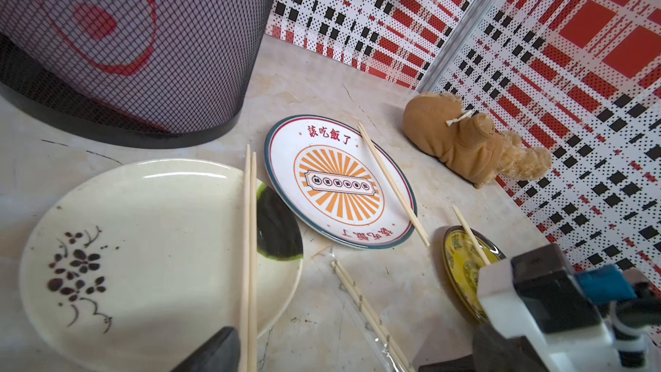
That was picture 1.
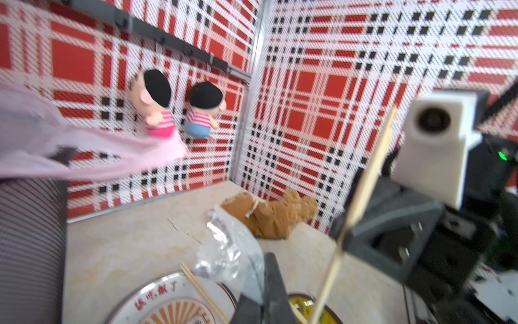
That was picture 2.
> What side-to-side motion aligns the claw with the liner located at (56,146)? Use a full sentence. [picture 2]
The left/right gap between the gripper fingers and the liner located at (56,146) measures 197 mm left.
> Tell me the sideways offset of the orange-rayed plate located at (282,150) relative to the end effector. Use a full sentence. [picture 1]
Centering the tool tip on the orange-rayed plate located at (282,150) calls for a sideways translation of 82 mm left.
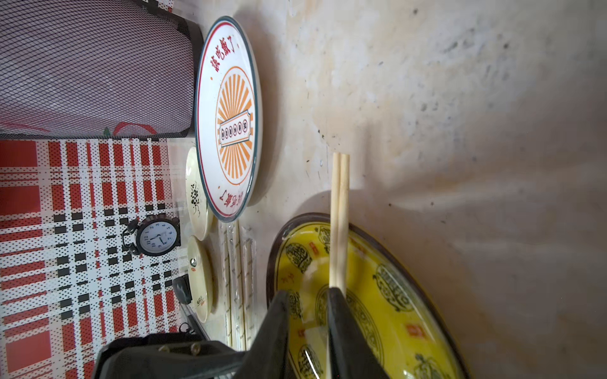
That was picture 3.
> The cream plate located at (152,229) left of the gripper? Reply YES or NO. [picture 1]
YES
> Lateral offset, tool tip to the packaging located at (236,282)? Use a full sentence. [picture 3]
Laterally, the packaging located at (236,282) lies away from the gripper tips by 96 mm left.
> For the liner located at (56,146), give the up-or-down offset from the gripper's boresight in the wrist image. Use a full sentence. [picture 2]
According to the wrist camera, the liner located at (56,146) sits relative to the claw's center line at 21 mm up.
